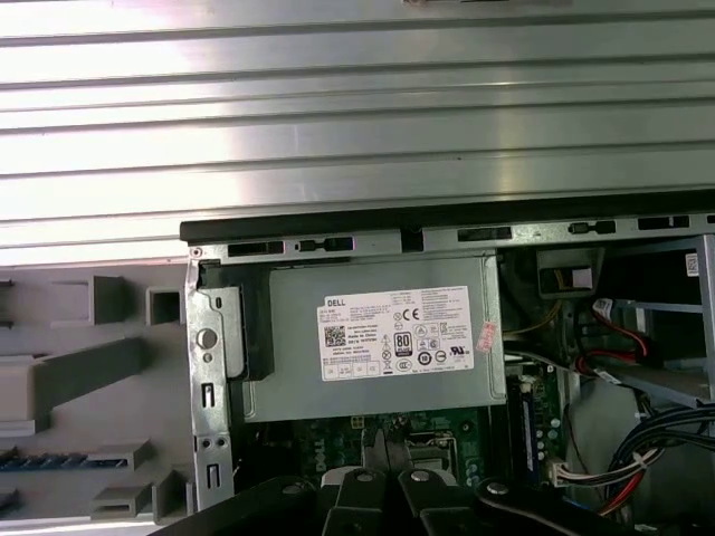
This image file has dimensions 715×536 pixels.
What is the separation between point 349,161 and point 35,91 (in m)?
0.282

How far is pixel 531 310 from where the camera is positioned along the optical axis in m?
0.376

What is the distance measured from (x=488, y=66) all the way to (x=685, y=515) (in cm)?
42.9

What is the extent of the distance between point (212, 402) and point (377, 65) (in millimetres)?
317

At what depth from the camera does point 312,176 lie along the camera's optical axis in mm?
385

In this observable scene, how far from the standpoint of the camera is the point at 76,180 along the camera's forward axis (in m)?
0.382

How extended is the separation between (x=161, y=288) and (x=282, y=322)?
159mm

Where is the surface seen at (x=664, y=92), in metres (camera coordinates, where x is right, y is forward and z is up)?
(0.277, 0.393, 0.163)

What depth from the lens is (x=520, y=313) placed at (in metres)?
0.377

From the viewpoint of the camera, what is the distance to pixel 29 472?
1.195ft

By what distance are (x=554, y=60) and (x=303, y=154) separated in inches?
9.45

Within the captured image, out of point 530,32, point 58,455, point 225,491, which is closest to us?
point 225,491

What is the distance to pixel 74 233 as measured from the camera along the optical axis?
0.380 meters

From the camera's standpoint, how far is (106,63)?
1.263ft

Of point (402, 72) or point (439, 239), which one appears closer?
point (439, 239)

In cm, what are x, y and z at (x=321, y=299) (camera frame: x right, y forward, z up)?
(-1.7, 22.3, -1.3)

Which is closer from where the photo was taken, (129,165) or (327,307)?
(327,307)

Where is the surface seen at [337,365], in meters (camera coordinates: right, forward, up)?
(-0.009, 0.223, -0.046)

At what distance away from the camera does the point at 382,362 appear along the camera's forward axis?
0.733 feet

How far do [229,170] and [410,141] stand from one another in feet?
0.524

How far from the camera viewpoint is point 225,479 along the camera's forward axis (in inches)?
8.16

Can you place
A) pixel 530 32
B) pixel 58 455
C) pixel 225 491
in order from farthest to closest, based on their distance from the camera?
pixel 530 32, pixel 58 455, pixel 225 491
